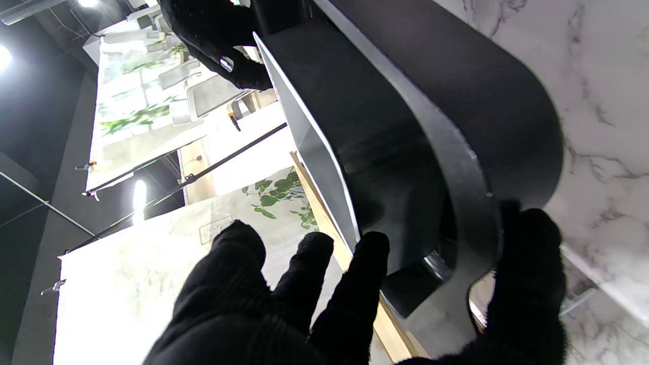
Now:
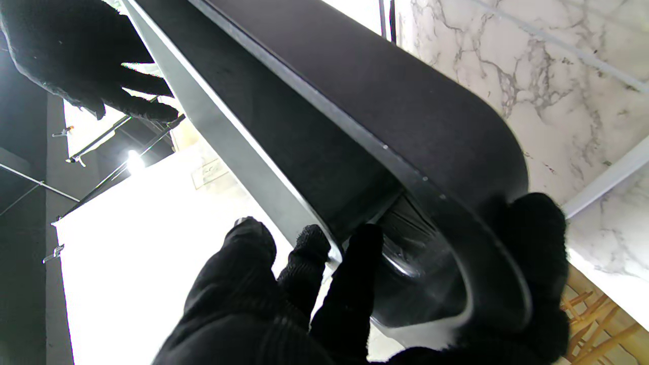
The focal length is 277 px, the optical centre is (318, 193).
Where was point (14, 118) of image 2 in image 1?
[36, 137]
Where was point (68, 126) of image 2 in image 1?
[91, 162]
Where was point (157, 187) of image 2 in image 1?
[165, 236]
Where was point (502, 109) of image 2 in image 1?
hidden
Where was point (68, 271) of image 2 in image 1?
[64, 307]
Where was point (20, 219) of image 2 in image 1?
[15, 235]
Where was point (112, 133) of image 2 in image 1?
[131, 174]
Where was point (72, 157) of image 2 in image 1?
[88, 191]
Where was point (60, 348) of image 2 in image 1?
out of view
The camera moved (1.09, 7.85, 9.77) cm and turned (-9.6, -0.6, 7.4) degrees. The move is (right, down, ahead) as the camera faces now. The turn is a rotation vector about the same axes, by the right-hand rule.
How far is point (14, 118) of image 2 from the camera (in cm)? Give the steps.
Same point in image 1: (36, 137)
Lens distortion: too large to triangulate
Depth by eye ≈ 296.7 cm
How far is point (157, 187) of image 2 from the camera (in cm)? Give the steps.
Same point in image 1: (165, 236)
Lens distortion: small
With the camera's turn undone = (165, 236) rotated by (9.6, 0.6, -7.4) degrees = (175, 208)
Parallax in y = 208 − 187 = 21 px
Pixels from centre = 208 − 193 = 15 px
Depth = (focal length × move down − pixels from centre × move ahead) ÷ parallax = (277 × 7.85 − 15 × 9.77) ÷ 21 = (2174.45 − 146.55) ÷ 21 = 2027.9 ÷ 21 = 96.6 cm
